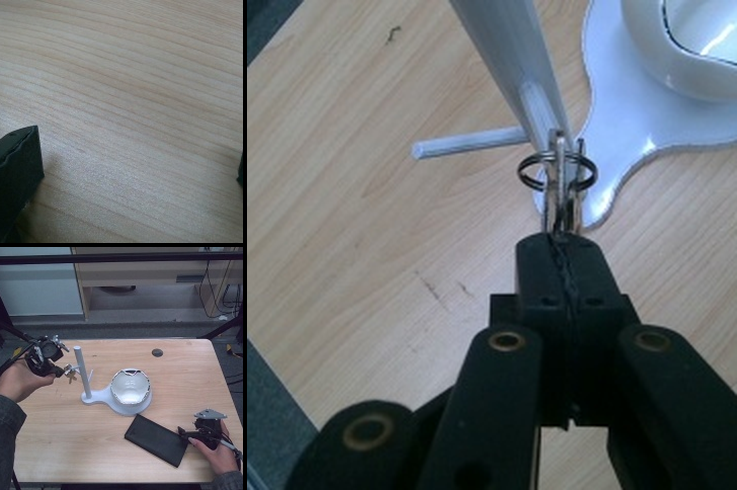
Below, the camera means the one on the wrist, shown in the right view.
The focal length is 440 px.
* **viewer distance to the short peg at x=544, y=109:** 12.6 centimeters.
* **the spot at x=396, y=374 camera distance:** 34.9 centimeters.
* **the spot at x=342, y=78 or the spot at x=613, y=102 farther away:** The spot at x=342, y=78.
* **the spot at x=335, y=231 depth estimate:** 37.7 centimeters.
